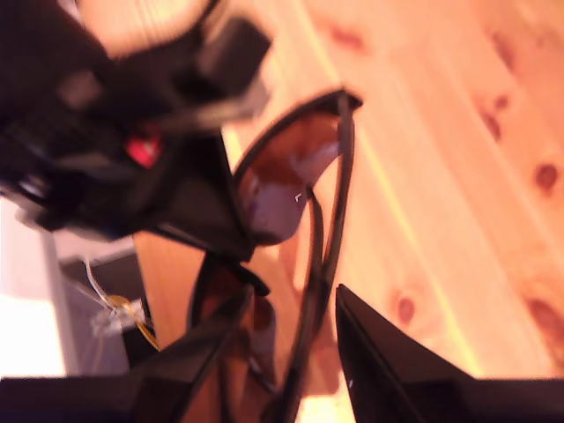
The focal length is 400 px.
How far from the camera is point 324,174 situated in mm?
289

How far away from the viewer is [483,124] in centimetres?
31.3

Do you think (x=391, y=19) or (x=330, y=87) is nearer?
(x=330, y=87)

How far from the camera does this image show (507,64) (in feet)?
1.11

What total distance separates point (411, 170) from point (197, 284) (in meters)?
0.19

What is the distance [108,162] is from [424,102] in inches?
10.80

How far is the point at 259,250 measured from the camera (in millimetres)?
265

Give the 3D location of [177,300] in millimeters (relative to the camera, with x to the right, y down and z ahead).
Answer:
(-69, 54, 250)

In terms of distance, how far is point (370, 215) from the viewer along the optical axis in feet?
0.92

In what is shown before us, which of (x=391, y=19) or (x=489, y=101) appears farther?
(x=391, y=19)

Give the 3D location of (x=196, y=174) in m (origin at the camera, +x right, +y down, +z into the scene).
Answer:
(-0.034, -0.015, 0.147)

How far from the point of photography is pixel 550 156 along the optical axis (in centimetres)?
30.7

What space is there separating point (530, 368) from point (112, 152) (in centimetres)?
27.0

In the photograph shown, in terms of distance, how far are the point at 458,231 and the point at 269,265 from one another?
0.13 meters

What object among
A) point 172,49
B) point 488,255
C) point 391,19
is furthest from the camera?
point 391,19

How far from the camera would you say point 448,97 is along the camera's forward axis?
1.053 ft

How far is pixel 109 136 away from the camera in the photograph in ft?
0.33

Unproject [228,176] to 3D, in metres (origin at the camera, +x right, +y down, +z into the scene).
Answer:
(-0.024, -0.015, 0.158)

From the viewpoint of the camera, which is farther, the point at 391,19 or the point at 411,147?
the point at 391,19

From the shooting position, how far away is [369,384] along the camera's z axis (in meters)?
0.09

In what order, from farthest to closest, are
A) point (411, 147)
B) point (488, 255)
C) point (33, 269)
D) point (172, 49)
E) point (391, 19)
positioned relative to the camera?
1. point (391, 19)
2. point (411, 147)
3. point (488, 255)
4. point (33, 269)
5. point (172, 49)

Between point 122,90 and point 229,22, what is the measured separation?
0.03 m

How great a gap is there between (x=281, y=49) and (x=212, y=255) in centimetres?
22.3
